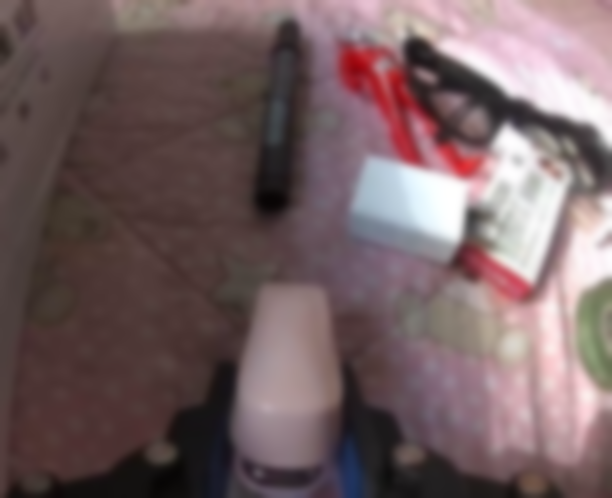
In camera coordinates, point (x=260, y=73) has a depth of 0.204 m.
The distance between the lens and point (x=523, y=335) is 0.149 m.
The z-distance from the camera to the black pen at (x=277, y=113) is 0.174 m.
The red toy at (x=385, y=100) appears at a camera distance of 0.195 m.
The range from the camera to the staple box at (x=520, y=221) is 0.160 m.
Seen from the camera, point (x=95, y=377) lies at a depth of 0.118 m.
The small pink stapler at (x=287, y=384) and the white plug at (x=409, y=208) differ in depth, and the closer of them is the small pink stapler.
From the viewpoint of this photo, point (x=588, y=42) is 0.337 m away.
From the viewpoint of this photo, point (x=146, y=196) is 0.156 m away.
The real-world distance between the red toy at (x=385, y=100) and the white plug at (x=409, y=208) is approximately 0.077 m.
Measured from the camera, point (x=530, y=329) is 0.151 m away.
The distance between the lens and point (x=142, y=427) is 0.113 m.
